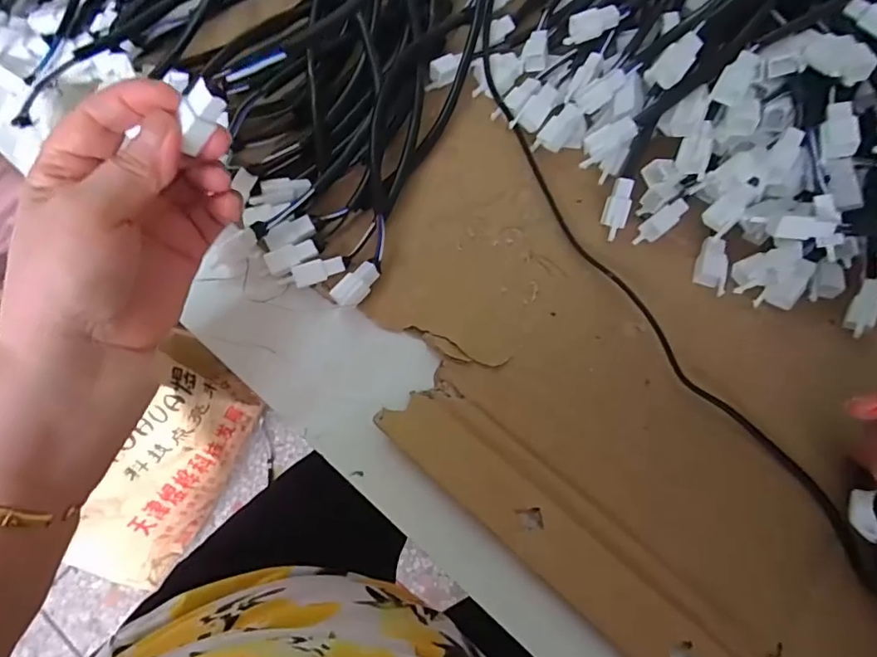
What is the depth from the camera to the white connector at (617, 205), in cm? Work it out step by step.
Edge pixels: (628, 178), (607, 240)
True span parallel to the image plane ≈ 4.2 cm
Apparent span = √((628 − 607)² + (240 − 178)²) = 65 px
Focal length ≈ 510 px
Depth = focal length × true span ÷ apparent span = 510 × 4.2 ÷ 65 = 33.0 cm
